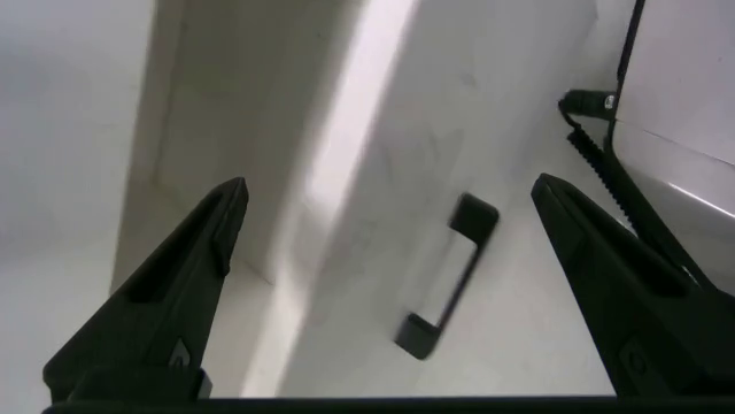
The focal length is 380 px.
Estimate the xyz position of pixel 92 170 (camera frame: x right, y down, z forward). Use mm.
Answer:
(-126, -21, 171)

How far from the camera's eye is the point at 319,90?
9.75 inches

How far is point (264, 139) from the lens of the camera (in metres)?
0.23

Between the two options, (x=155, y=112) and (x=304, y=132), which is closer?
(x=155, y=112)

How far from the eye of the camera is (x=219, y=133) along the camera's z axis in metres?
0.21

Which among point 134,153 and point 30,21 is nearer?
point 30,21

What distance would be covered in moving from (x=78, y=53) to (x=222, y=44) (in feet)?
0.20

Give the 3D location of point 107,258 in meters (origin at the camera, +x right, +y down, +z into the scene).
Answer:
(-0.135, 0.022, 0.195)

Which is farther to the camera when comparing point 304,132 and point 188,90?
point 304,132

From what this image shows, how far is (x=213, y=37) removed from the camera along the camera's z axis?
7.20 inches

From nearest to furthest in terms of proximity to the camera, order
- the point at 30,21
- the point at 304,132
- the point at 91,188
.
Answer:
the point at 30,21
the point at 91,188
the point at 304,132

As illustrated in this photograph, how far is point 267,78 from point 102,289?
0.476 feet

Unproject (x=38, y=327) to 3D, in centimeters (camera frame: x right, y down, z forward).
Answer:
(-16.2, 5.5, 18.5)

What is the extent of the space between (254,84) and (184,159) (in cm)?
5.6

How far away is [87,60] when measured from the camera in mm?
151

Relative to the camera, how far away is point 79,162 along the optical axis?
166 mm

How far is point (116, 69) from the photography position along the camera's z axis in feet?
0.53

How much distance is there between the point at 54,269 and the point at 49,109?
77 mm

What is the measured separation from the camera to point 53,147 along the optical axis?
0.514 ft

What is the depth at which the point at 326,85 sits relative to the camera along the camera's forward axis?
0.821 feet

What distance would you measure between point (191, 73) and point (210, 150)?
1.67 inches

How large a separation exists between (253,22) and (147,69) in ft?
0.19

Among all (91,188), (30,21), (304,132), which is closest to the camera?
(30,21)
